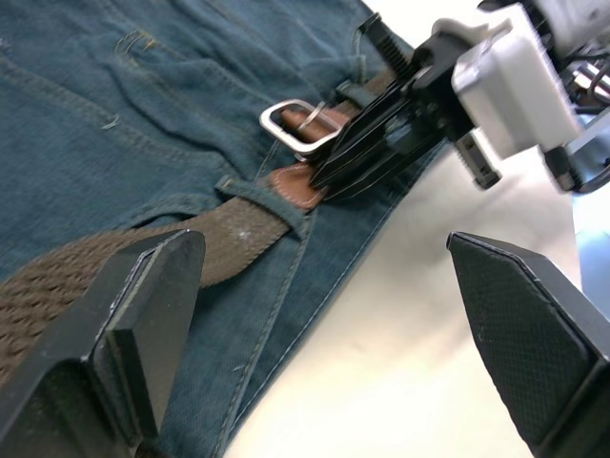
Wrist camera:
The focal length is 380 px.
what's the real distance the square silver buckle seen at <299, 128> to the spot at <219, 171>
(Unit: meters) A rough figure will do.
0.06 m.

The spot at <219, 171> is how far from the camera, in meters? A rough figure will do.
0.22 m.

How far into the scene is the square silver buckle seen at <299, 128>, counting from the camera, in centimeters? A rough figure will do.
23 cm.

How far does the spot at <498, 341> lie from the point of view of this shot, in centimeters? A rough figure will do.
8 cm.

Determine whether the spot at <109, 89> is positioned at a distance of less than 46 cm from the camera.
Yep.

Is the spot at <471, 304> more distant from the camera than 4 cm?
Yep.

